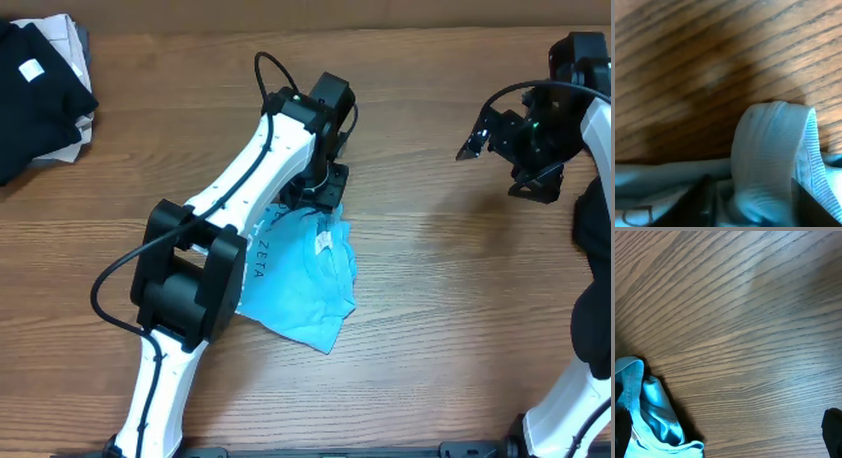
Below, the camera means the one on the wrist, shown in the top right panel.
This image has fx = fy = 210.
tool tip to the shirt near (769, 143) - 0.022m.
